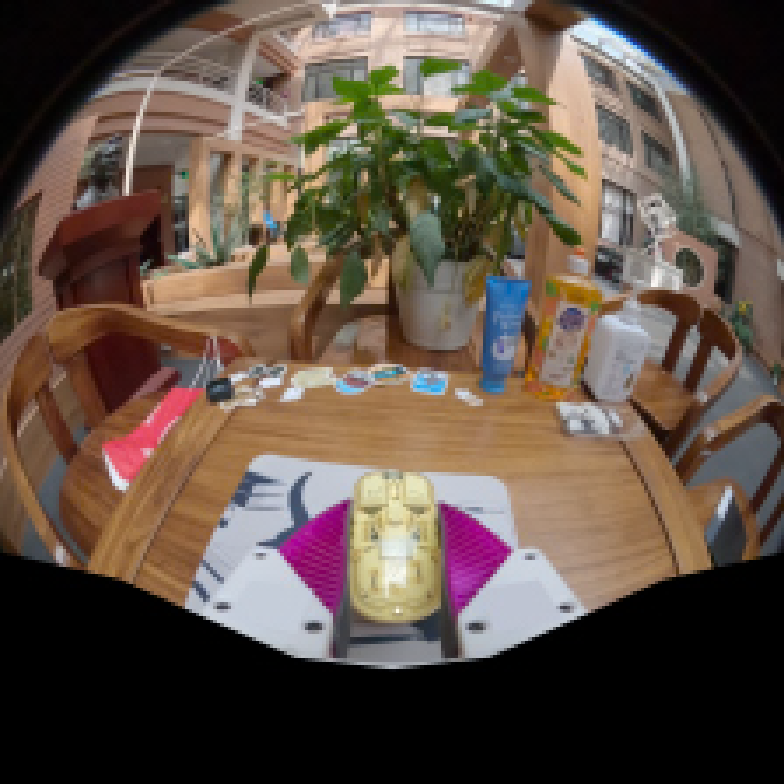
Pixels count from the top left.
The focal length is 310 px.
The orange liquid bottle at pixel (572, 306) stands nineteen centimetres high.
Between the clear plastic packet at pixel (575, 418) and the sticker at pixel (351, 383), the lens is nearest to the clear plastic packet.
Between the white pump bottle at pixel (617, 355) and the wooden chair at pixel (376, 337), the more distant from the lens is the wooden chair.
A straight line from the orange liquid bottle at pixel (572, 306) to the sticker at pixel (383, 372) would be twenty-nine centimetres long.
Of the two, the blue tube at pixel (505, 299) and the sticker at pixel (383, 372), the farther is the sticker.
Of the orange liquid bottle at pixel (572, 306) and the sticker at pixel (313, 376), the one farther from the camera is the sticker.
